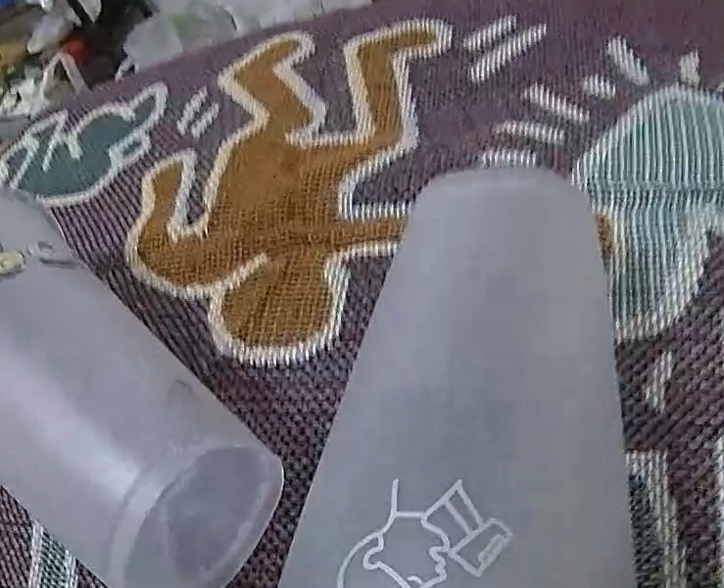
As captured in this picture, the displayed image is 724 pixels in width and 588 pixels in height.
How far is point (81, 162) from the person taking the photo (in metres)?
0.347

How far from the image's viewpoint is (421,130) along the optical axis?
0.267 m

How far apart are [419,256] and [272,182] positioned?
0.129m

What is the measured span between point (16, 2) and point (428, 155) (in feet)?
5.051

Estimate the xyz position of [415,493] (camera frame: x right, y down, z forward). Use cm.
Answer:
(0.8, 3.1, 11.2)

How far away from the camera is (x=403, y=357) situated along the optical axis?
0.136 m

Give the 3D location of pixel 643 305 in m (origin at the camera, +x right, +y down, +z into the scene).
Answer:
(0.079, 0.001, 0.197)

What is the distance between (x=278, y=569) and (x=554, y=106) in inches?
7.17

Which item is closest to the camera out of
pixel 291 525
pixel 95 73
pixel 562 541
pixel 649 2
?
pixel 562 541

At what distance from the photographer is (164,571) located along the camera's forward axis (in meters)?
0.165

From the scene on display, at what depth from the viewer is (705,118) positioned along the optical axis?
0.225 metres

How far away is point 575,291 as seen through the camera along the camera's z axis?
145 mm

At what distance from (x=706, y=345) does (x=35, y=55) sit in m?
1.715

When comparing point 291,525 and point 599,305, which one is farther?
point 291,525

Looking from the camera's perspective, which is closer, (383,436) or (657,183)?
(383,436)

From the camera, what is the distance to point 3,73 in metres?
1.562

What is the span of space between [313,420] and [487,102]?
0.448 ft

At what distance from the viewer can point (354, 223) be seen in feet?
0.820

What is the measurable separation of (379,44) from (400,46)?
1.0 centimetres

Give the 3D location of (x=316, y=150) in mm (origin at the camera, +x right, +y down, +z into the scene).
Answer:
(-18, -56, 280)

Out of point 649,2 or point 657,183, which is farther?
point 649,2

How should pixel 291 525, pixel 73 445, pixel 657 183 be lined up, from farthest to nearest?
pixel 657 183, pixel 291 525, pixel 73 445

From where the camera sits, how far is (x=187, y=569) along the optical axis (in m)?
0.172
